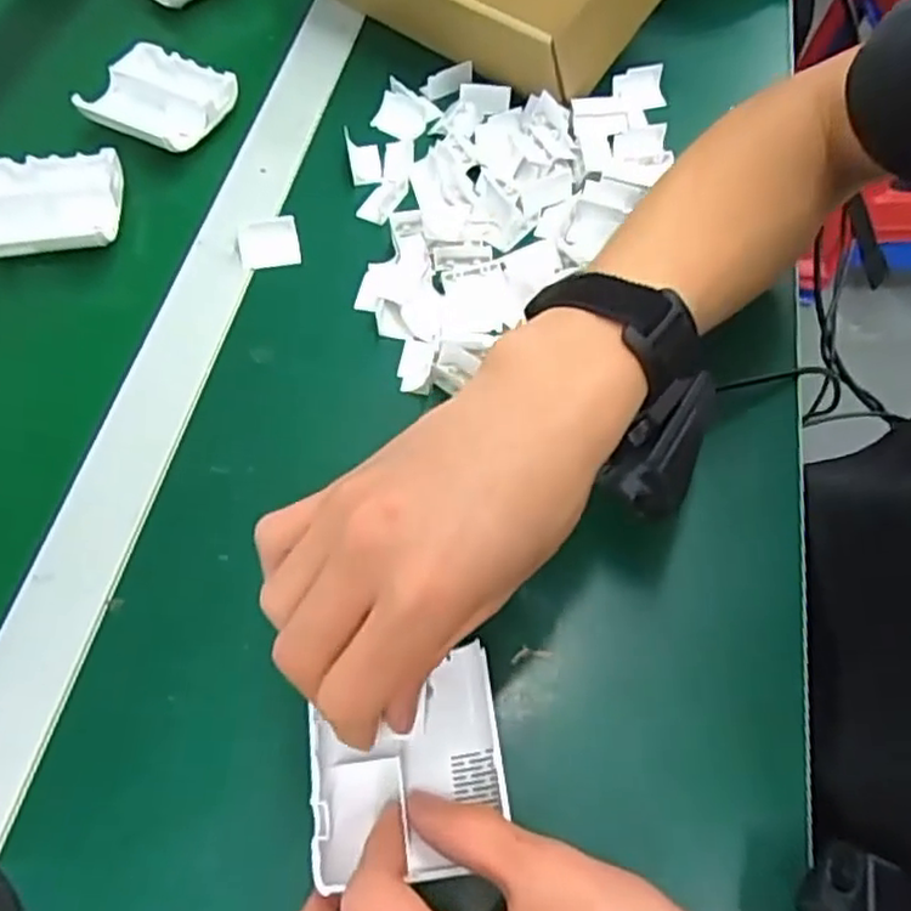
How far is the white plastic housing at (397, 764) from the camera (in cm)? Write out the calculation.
Endpoints: (455, 649), (454, 879)
Actual size: about 8.6 cm
Size in pixels = sqrt((455 - 454)^2 + (879 - 649)^2) = 230 px
Focal length: about 790 px
Depth = focal length * actual size / size in pixels = 790 * 8.6 / 230 = 29.5 cm
